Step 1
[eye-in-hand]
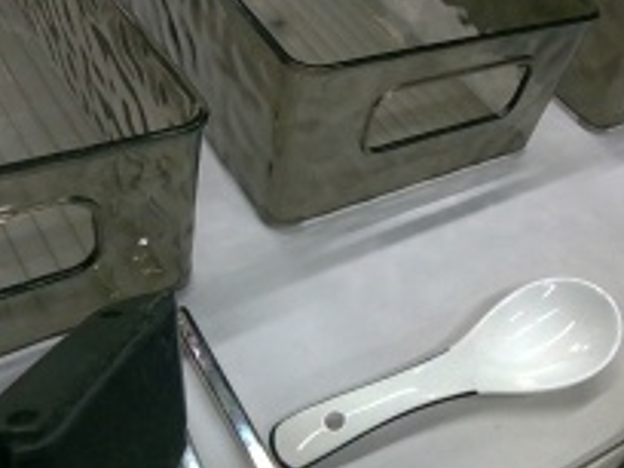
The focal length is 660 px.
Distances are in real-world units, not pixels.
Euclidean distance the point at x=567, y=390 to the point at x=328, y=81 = 0.140m
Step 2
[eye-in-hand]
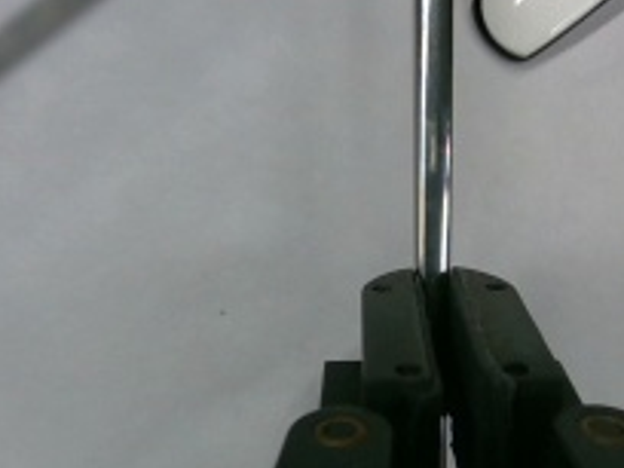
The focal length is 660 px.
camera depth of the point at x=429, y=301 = 0.093m
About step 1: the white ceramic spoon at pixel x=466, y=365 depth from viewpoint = 0.230m
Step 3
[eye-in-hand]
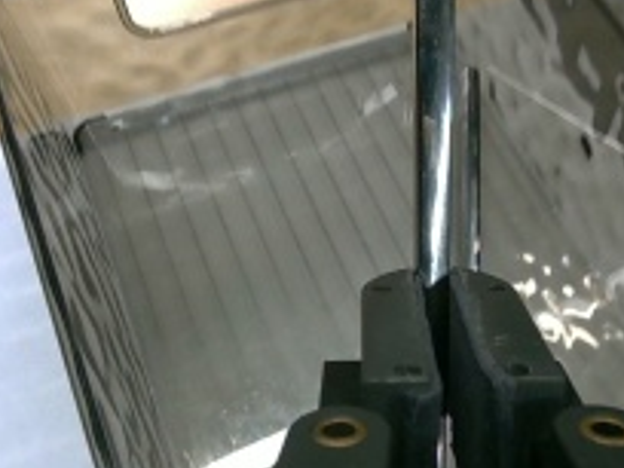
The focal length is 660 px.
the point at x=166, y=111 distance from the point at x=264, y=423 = 0.121m
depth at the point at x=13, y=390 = 0.205m
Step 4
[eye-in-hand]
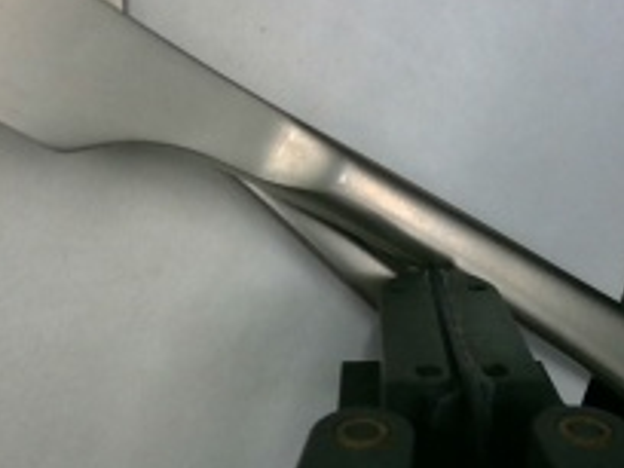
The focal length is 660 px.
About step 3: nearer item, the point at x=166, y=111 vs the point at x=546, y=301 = The point at x=546, y=301
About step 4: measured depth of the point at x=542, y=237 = 0.118m
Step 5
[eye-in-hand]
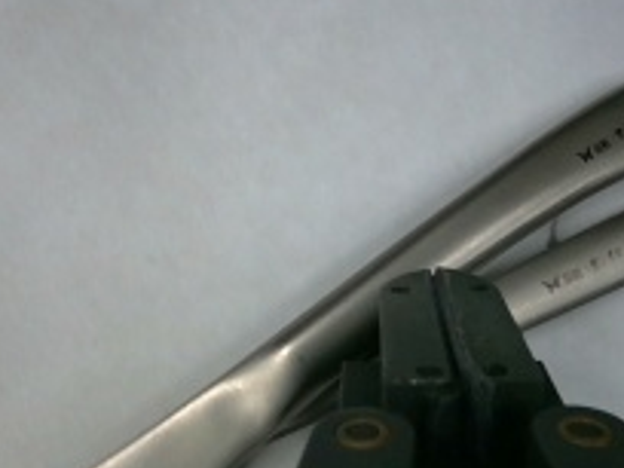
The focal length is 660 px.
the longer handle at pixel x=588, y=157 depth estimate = 0.128m
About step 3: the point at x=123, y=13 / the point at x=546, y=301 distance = 0.164m
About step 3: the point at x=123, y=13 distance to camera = 0.220m
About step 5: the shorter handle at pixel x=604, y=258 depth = 0.124m
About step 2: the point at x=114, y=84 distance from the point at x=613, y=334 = 0.110m
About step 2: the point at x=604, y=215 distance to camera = 0.128m
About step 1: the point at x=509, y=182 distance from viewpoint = 0.309m
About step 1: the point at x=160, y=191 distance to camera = 0.194m
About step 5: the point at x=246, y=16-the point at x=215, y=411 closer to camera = The point at x=215, y=411
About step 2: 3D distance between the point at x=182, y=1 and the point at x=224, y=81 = 0.017m
